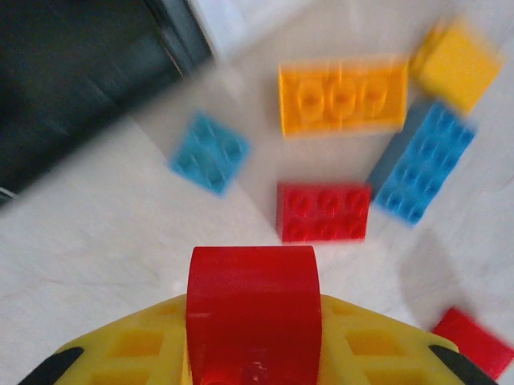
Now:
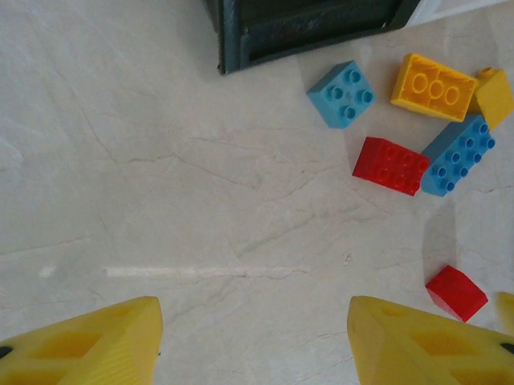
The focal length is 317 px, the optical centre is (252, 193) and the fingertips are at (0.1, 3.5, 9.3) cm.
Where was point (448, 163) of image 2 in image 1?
[403, 183]
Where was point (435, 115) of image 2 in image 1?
[358, 127]
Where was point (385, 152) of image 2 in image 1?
[294, 202]
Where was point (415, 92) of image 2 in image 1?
[309, 113]
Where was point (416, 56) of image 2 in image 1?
[287, 67]
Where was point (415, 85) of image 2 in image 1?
[305, 104]
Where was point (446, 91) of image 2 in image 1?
[361, 92]
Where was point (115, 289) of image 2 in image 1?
out of view
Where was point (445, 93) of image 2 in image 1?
[361, 94]
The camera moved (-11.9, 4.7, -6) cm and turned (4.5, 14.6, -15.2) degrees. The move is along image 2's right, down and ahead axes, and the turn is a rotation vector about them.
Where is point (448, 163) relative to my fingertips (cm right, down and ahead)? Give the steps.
In image 1: (403, 183)
Lens distortion: small
With the camera's turn undone = (403, 183) rotated by (-4.5, -14.6, 15.2) degrees = (309, 234)
Shift in x = 309 - 448 = -139 px
Pixels from centre = 309 - 252 = 57 px
Depth = (focal length * move right - pixels from centre * move ahead) / shift = (317 * (-11.9) - 57 * (-6)) / (-139) = (-3772.3 - (-342)) / (-139) = -3430.3 / (-139) = 24.7 cm
Right of the camera: about 15.5 cm
Down from the camera: about -2.4 cm
Offset = (right, down, depth) - fingertips = (15.5, -2.4, 24.7) - (0.1, 3.5, 9.3) = (15.4, -5.9, 15.4) cm
Between the fingers? no
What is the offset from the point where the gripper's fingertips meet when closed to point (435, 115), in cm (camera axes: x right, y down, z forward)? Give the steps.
In image 1: (358, 127)
Lens distortion: small
With the camera's turn undone = (358, 127) rotated by (-4.5, -14.6, 15.2) degrees = (283, 173)
Shift in x = 283 - 435 = -152 px
Pixels from centre = 283 - 252 = 31 px
Depth = (focal length * move right - pixels from centre * move ahead) / shift = (317 * (-11.9) - 31 * (-6)) / (-152) = (-3772.3 - (-186)) / (-152) = -3586.3 / (-152) = 23.6 cm
Right of the camera: about 13.8 cm
Down from the camera: about -5.9 cm
Offset = (right, down, depth) - fingertips = (13.8, -5.9, 23.6) - (0.1, 3.5, 9.3) = (13.7, -9.4, 14.3) cm
Between the fingers? no
